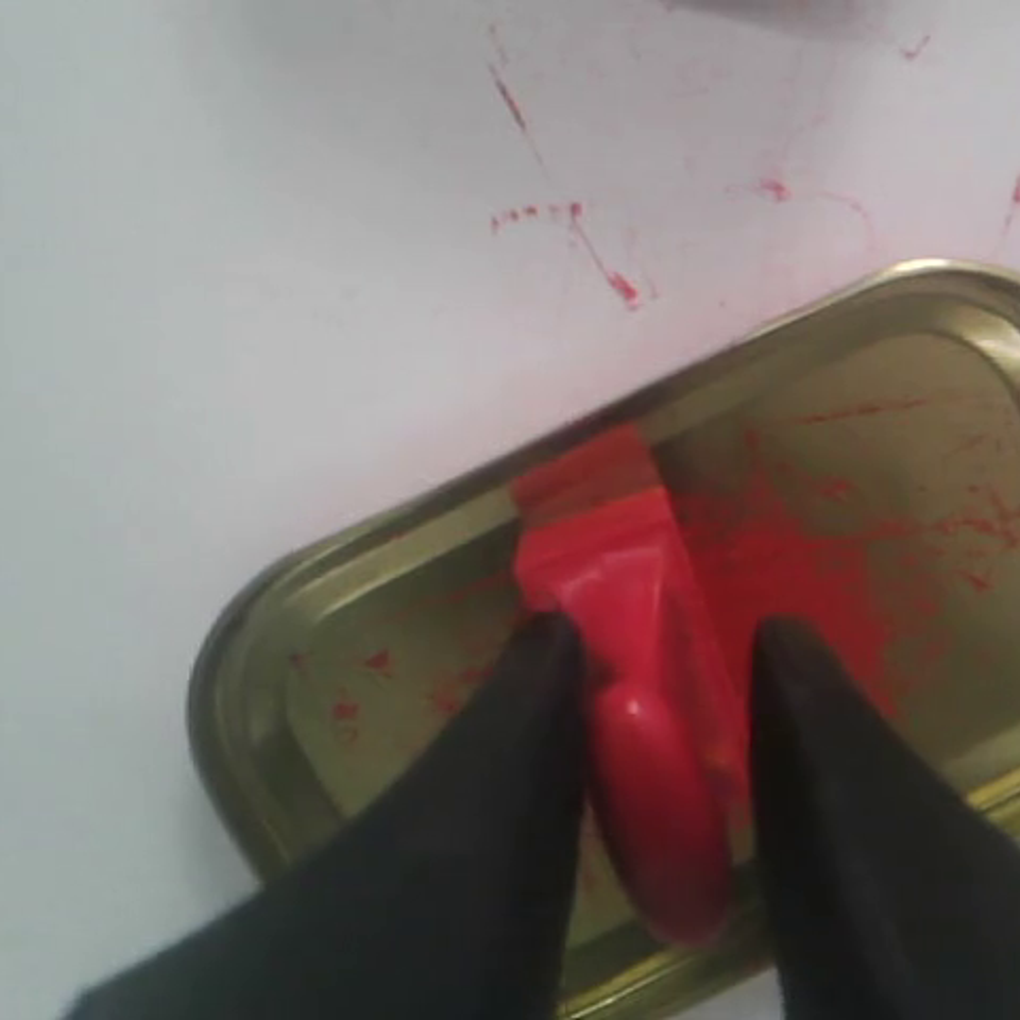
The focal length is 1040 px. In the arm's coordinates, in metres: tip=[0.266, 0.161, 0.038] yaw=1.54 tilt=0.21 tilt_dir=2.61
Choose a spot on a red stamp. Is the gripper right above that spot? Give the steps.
Red stamp: at (615, 574)
Spot straight below the gripper: (659, 743)
Error right in the image ≈ -0.005 m
Error up in the image ≈ 0.017 m
Image right, in the arm's axes = (cos(yaw), sin(yaw)) = (cos(1.54), sin(1.54)) = (0.031, 1.000)
Image up, in the arm's axes = (-sin(yaw), cos(yaw)) = (-1.000, 0.031)
Move = error right × image right + error up × image up = -0.005 × (0.031, 1.000) + 0.017 × (-1.000, 0.031) = (-0.017, -0.004) m
Target = tip + move = (0.266, 0.161) + (-0.017, -0.004) = (0.249, 0.157) m
Distance to move = √((-0.017)² + (-0.004)²) = 0.017 m
Lined up (within 0.02 m)? 0.017 < 0.02, so yes
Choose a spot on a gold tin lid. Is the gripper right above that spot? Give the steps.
Gold tin lid: at (1008, 487)
Spot straight below the gripper: (659, 743)
Error right in the image ≈ 0.056 m
Error up in the image ≈ 0.023 m
Image right, in the arm's axes = (cos(yaw), sin(yaw)) = (cos(1.54), sin(1.54)) = (0.031, 1.000)
Image up, in the arm's axes = (-sin(yaw), cos(yaw)) = (-1.000, 0.031)
Move = error right × image right + error up × image up = 0.056 × (0.031, 1.000) + 0.023 × (-1.000, 0.031) = (-0.021, 0.057) m
Target = tip + move = (0.266, 0.161) + (-0.021, 0.057) = (0.245, 0.218) m
Distance to move = √((-0.021)² + 0.057²) = 0.061 m
Lined up (within 0.02 m)? 0.061 ≥ 0.02, so no
